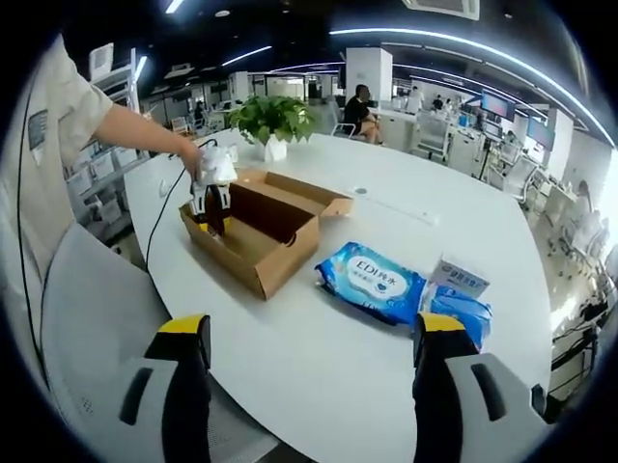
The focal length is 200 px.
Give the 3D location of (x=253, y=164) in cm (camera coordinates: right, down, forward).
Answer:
(-24.8, -28.2, 84.7)

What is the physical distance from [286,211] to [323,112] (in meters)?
5.362

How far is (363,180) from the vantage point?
68.8cm

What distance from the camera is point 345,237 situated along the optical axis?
452 millimetres

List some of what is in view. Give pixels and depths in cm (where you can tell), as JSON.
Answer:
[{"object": "grey mesh chair", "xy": [87, 328]}, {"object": "smaller tissue pack", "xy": [465, 307], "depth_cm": 22.4}, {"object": "potted plant", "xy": [273, 121], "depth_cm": 71.1}, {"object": "box", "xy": [280, 253], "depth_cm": 31.1}, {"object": "white table", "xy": [319, 386], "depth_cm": 21.3}]

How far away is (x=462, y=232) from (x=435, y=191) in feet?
0.786

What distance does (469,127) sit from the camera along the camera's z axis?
3.397 m

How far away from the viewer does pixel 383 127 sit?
2.782 metres

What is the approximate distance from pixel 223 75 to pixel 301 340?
7.335 meters

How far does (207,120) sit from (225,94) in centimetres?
111.8

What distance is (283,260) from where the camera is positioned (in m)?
0.324

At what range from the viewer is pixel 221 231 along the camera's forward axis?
44.1 cm

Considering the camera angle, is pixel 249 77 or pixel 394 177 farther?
pixel 249 77

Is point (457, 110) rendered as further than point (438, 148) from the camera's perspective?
Yes

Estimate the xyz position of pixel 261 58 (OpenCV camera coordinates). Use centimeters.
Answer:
(-149.9, -526.4, 453.3)

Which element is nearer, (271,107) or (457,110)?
(271,107)

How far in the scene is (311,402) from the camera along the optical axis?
0.635 feet

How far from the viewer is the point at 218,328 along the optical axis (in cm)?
28.1
